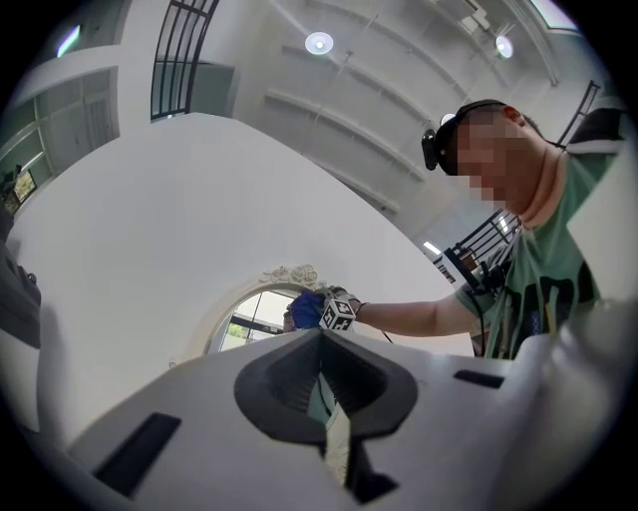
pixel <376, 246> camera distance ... 102.3 cm
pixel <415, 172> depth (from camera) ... 417.6 cm
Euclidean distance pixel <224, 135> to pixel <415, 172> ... 540.3 cm
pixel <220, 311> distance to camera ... 38.8 cm
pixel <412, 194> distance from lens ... 474.4 cm
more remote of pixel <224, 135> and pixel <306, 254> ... pixel <224, 135>
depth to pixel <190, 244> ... 45.8 cm
